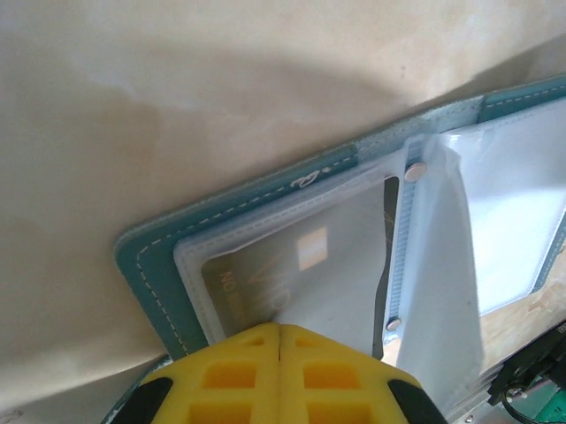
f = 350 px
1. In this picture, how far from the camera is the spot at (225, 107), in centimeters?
The spot at (225, 107) sits about 7 cm away.
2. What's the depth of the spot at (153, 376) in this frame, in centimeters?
About 7 cm.
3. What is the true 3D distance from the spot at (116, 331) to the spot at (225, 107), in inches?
Just about 2 in.
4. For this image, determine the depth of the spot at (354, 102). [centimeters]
Approximately 8 cm.
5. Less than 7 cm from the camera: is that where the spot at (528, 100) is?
Nope
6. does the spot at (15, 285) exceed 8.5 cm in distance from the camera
Nope
